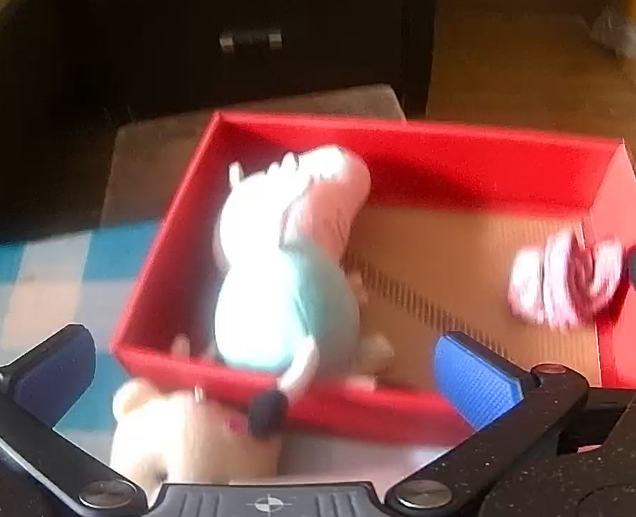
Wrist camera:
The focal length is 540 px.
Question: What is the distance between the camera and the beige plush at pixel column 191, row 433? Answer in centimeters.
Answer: 23.8

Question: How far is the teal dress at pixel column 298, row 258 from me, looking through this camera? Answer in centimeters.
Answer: 26.0

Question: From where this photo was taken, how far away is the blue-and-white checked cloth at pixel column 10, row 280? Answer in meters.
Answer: 0.351

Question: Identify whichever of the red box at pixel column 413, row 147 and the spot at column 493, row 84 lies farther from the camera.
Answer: spot at column 493, row 84

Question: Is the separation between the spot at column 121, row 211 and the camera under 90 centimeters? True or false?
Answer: True.

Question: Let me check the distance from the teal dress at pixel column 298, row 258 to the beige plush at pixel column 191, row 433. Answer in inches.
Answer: 3.9

